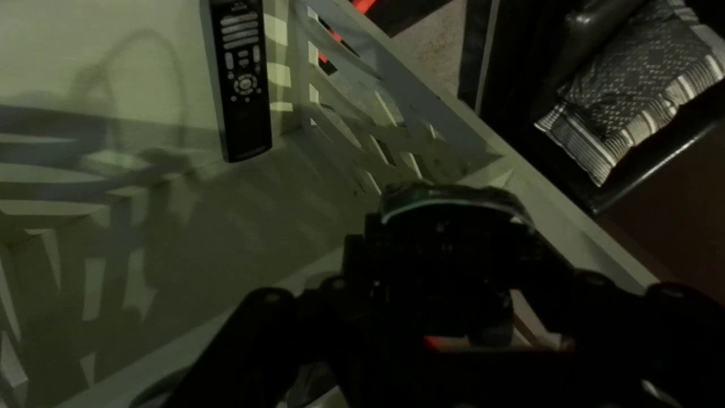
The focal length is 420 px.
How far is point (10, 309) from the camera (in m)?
0.421
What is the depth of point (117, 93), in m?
0.425
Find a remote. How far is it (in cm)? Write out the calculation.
Pixel: (243, 85)
Endpoints: (217, 81), (267, 78)
Apparent size = sqrt((267 - 217)**2 + (81 - 78)**2) = 50 px
Real size ~ 5.7 cm
Depth = focal length * real size / apparent size = 420 * 5.7 / 50 = 47.9 cm
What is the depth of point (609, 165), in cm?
133.2
